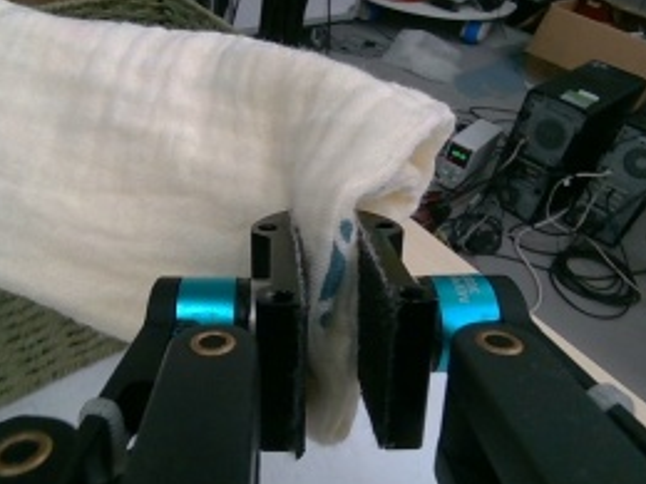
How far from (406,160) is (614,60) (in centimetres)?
249.3

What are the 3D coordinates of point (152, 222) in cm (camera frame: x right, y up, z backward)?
(-4.2, 0.5, -12.9)

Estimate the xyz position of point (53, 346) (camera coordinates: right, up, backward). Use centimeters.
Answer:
(-14.4, -5.6, -27.4)

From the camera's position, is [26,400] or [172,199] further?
[26,400]

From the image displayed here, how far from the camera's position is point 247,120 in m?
0.126

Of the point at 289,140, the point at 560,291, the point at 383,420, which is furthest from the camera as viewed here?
the point at 560,291

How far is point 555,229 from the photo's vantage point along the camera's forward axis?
1.626 m

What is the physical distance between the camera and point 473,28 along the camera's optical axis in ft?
8.855

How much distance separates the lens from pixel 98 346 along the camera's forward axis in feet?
0.980

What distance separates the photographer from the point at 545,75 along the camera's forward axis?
250.1 centimetres

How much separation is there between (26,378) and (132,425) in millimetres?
253

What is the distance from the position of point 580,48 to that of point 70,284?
2570 mm

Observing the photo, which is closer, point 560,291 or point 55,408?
point 55,408

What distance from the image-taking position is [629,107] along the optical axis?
1581 millimetres

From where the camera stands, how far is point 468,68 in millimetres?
2487

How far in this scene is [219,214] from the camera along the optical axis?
12.7 cm

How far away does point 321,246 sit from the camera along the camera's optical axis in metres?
0.099

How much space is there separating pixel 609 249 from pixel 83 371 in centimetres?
160.0

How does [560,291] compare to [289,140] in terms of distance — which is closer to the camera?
[289,140]

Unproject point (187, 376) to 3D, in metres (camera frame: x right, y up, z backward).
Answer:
(-0.015, -0.015, -0.060)

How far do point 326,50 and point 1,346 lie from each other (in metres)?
2.334

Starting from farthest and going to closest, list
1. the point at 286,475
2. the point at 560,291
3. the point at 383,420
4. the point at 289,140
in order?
the point at 560,291 > the point at 286,475 > the point at 289,140 > the point at 383,420

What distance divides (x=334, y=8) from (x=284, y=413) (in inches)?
96.62
